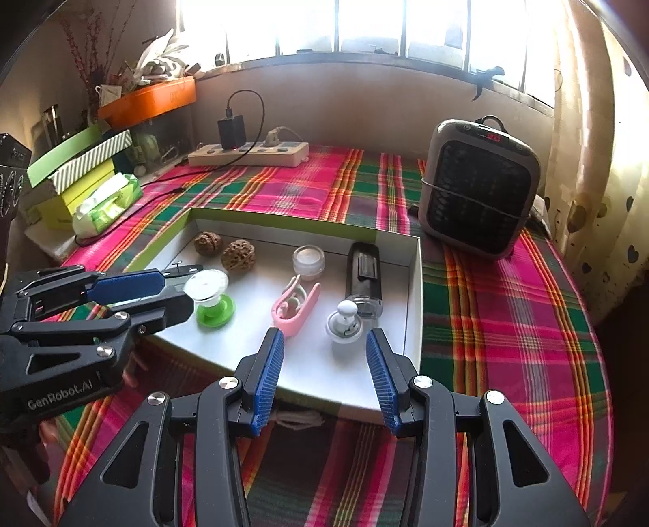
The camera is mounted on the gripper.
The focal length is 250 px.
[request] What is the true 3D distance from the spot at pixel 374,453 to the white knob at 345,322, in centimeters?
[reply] Roughly 8.7 cm
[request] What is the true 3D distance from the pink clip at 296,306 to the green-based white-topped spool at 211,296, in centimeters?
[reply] Roughly 6.1 cm
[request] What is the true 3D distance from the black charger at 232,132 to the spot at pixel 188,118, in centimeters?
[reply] Roughly 24.7 cm
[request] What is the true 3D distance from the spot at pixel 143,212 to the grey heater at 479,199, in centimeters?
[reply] Roughly 45.2 cm
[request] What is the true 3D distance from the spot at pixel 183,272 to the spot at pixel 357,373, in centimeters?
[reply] Roughly 16.0 cm
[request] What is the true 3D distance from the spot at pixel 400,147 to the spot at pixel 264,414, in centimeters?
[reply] Roughly 53.8 cm
